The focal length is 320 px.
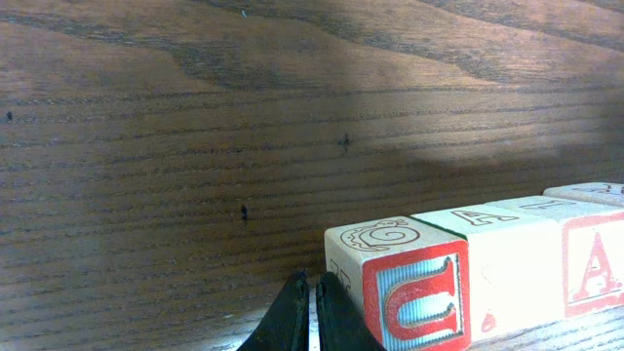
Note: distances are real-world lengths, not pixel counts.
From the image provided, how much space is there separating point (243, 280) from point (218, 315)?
0.01 metres

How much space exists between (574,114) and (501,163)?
0.04 metres

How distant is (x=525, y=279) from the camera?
8.4 centimetres

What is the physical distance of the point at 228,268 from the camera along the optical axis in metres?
0.09

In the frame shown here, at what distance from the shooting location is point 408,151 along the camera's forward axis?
0.11m

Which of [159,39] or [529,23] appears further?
[529,23]

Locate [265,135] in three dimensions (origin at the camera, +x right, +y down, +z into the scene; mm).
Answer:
(-14, -12, 94)

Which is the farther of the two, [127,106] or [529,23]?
[529,23]

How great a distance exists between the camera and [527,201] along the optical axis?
11.3cm

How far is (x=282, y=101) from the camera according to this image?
9.5cm

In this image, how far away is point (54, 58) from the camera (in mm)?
79

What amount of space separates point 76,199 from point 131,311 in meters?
0.03

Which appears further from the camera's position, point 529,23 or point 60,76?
point 529,23

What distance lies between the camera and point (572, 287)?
0.292 ft

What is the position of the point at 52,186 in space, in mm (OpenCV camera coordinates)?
(-68, 3, 81)

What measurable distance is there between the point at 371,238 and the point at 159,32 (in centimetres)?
8.1

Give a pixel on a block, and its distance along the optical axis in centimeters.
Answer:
(596, 262), 9.1 centimeters

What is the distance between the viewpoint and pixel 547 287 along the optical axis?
0.284 ft
